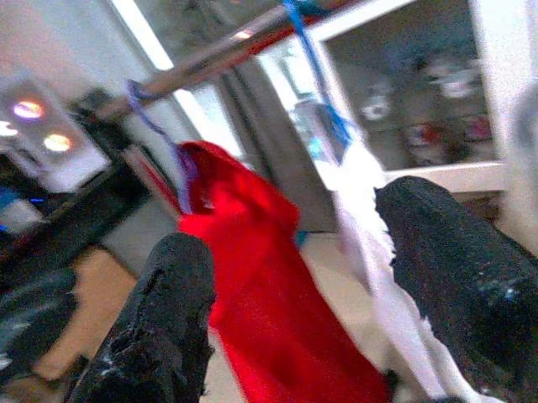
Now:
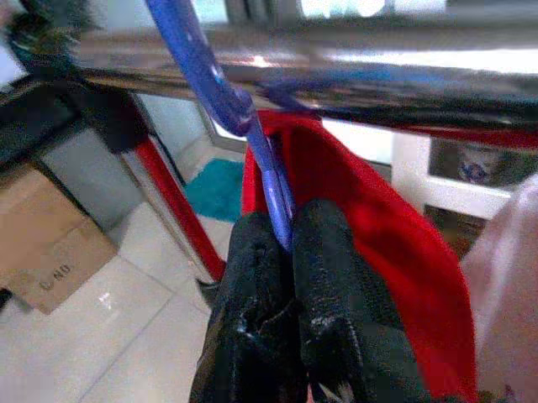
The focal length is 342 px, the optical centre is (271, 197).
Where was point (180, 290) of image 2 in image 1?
hidden
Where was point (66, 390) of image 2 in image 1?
out of view
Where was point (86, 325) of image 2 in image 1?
hidden
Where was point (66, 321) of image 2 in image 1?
hidden
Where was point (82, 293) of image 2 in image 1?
hidden
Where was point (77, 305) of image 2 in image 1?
hidden
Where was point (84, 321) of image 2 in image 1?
hidden
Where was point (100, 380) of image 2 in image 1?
out of view
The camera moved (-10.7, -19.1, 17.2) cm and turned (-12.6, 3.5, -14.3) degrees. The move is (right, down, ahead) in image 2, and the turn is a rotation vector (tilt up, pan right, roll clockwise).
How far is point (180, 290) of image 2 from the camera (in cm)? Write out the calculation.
In image 1: hidden, so can't triangulate
Estimated depth ~ 106.5 cm
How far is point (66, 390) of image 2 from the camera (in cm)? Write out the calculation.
In image 1: out of view, so can't triangulate
Estimated depth ~ 85.7 cm
